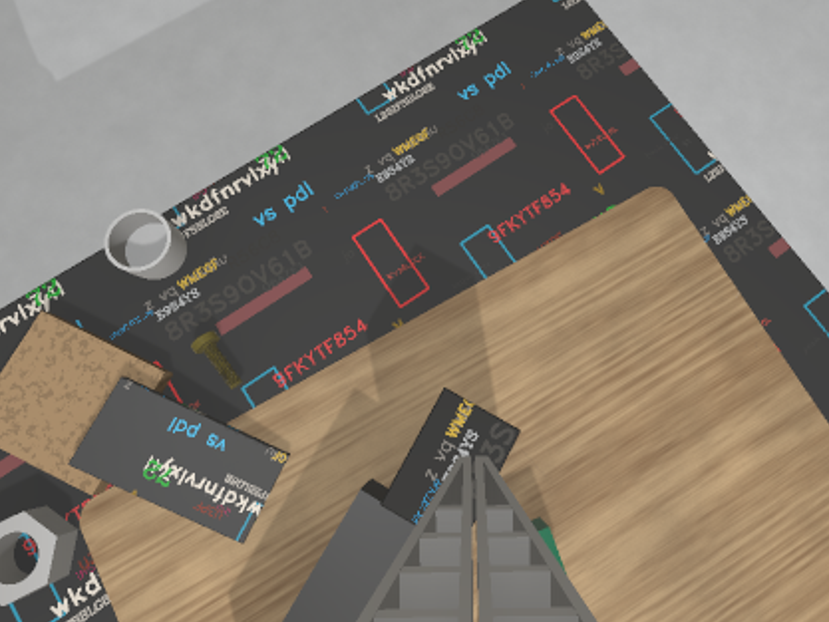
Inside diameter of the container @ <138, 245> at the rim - 32 millimeters
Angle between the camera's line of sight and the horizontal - 81 deg
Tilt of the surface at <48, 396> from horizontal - 0 deg
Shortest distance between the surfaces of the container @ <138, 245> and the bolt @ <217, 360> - 45 millimeters
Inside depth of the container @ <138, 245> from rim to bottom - 20 millimeters
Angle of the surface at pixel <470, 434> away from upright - 90 deg
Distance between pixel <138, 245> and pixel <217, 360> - 87 millimeters
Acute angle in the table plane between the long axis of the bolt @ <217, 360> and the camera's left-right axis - 52 deg
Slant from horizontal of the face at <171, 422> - 9 deg
